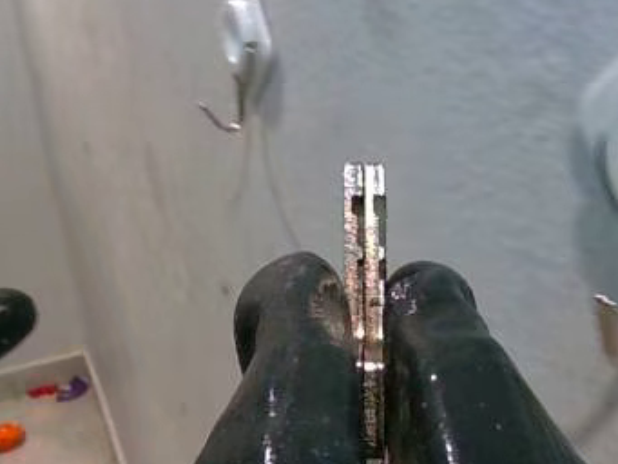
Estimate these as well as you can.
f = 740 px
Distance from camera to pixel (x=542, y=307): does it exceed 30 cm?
no

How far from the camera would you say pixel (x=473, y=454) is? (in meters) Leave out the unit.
0.061

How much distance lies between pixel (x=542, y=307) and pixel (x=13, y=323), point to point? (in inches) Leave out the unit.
6.1

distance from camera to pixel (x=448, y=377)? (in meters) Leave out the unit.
0.069

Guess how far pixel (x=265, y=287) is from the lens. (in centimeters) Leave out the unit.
9.5

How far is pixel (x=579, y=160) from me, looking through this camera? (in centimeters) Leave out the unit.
14.6

